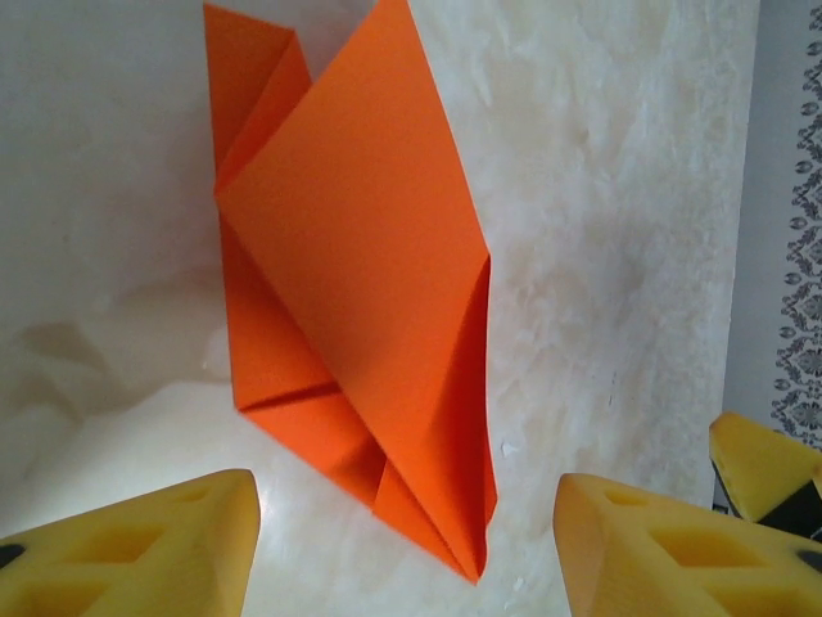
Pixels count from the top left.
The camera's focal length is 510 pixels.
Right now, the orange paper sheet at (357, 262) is 6.3 centimeters from the gripper tips.
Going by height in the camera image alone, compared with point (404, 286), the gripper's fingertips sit lower.
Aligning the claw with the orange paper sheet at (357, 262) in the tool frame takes 1.3 centimeters left and 2.5 centimeters up.
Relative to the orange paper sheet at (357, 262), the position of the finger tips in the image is lower.
